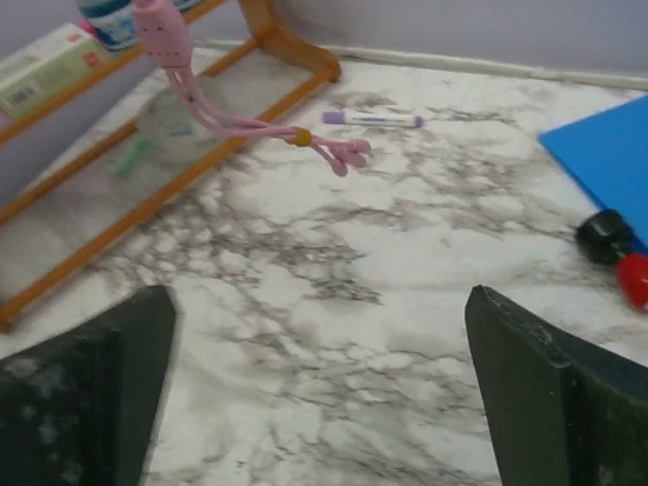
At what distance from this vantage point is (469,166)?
1.771 ft

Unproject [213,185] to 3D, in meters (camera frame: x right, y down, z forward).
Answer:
(-0.129, -0.067, 0.635)

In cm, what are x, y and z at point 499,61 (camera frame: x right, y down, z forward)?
(21.2, -21.9, 64.0)

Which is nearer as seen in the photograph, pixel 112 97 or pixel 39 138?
pixel 39 138

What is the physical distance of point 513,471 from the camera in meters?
0.114

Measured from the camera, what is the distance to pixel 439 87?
635mm

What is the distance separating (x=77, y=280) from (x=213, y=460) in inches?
11.15

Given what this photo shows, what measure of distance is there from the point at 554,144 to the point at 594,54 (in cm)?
13.9

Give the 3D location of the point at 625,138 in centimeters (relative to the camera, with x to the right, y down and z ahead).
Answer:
(28.4, -9.8, 49.5)

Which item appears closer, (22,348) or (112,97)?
(22,348)

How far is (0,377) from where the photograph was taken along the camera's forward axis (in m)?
0.088

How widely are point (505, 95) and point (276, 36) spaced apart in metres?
0.333

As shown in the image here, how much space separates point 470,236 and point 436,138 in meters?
0.143

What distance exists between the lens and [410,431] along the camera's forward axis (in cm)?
39.1

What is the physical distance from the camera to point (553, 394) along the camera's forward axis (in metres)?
0.090

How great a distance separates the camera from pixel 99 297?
1.870 ft

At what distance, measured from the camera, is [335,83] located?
2.294 ft

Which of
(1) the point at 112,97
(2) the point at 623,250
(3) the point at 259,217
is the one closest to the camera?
(2) the point at 623,250

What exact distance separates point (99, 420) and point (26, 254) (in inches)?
24.44

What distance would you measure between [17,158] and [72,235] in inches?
7.57

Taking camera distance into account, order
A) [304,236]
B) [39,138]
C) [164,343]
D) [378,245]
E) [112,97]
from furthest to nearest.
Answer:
[112,97], [39,138], [304,236], [378,245], [164,343]

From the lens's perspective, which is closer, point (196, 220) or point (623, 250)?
point (623, 250)

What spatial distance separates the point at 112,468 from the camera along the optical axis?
11.0cm
